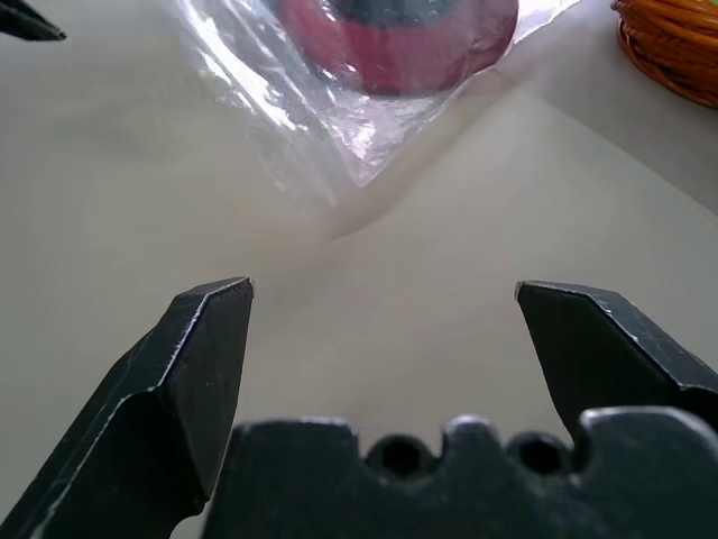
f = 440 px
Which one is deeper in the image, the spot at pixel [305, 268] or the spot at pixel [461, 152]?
the spot at pixel [461, 152]
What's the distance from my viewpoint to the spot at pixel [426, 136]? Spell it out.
twenty-five centimetres
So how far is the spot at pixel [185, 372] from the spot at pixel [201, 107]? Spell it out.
twenty-three centimetres
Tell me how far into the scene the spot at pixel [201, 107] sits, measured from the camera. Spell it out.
twenty-five centimetres
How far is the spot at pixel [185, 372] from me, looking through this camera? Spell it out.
six centimetres
